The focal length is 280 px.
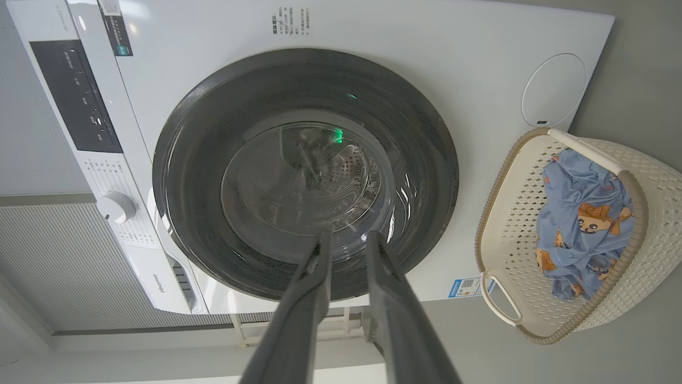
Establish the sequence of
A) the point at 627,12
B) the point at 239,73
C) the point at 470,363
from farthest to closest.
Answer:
the point at 470,363, the point at 627,12, the point at 239,73

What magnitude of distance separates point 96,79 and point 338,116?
0.310m

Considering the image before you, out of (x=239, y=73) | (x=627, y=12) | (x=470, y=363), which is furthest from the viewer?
(x=470, y=363)

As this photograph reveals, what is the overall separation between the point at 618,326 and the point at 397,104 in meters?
0.460

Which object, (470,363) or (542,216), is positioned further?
(470,363)

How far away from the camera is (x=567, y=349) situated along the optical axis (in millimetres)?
483

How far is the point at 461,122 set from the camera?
423mm

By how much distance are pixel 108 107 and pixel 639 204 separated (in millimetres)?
610

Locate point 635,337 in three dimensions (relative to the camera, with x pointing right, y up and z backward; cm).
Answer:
(41.3, -20.3, -36.9)

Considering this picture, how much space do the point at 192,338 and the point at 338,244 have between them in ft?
6.039

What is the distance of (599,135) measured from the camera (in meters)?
0.423

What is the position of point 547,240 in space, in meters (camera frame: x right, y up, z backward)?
(0.340, -0.081, -0.454)

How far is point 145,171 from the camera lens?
409 mm

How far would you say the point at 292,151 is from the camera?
456 mm

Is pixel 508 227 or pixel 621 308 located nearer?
pixel 621 308

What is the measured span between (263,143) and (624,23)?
552 millimetres

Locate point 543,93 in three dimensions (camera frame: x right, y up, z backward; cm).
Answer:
(30.3, 14.8, -41.3)

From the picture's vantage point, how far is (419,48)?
362 millimetres

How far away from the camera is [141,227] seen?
46.5 cm

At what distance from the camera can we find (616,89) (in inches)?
15.60

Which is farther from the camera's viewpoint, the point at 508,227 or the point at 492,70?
the point at 508,227

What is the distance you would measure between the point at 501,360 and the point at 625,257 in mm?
542

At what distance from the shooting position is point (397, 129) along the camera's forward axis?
15.25 inches
